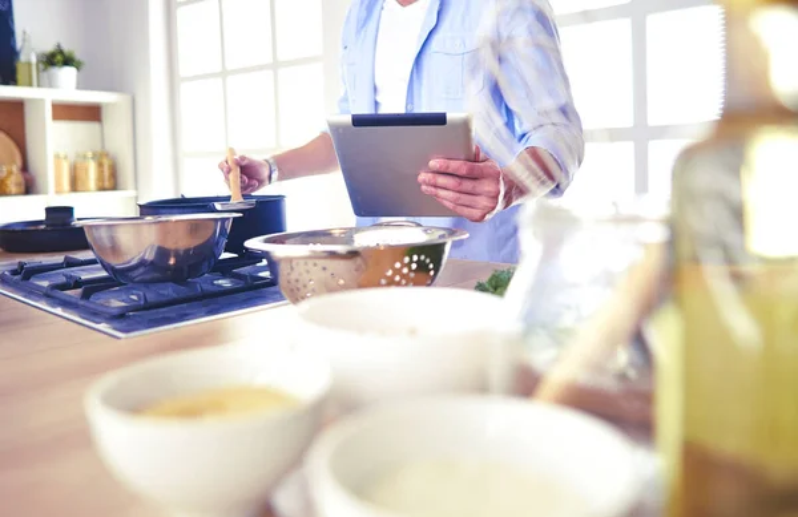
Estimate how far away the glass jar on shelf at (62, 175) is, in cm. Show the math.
Edges: (62, 152), (62, 193)
True size ≈ 18.9 cm
Size in pixels = 193 − 152 = 41 px
Focal length ≈ 740 px
Distance from the camera = focal length × true size ÷ size in pixels = 740 × 18.9 ÷ 41 = 341.1 cm
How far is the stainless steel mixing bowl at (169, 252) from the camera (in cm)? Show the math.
Edges: (81, 225), (239, 216)
True size ≈ 20.2 cm
Size in pixels = √((239 − 81)² + (225 − 216)²) = 158 px
Distance from the camera = focal length × true size ÷ size in pixels = 740 × 20.2 ÷ 158 = 94.6 cm
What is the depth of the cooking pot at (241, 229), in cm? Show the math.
Edges: (139, 214), (286, 211)
True size ≈ 23.7 cm
Size in pixels = √((286 − 139)² + (214 − 211)²) = 147 px
Distance from the camera = focal length × true size ÷ size in pixels = 740 × 23.7 ÷ 147 = 119.3 cm
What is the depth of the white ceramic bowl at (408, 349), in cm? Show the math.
Edges: (304, 337), (509, 312)
True size ≈ 11.3 cm
Size in pixels = √((509 − 304)² + (337 − 312)²) = 207 px
Distance from the camera = focal length × true size ÷ size in pixels = 740 × 11.3 ÷ 207 = 40.4 cm
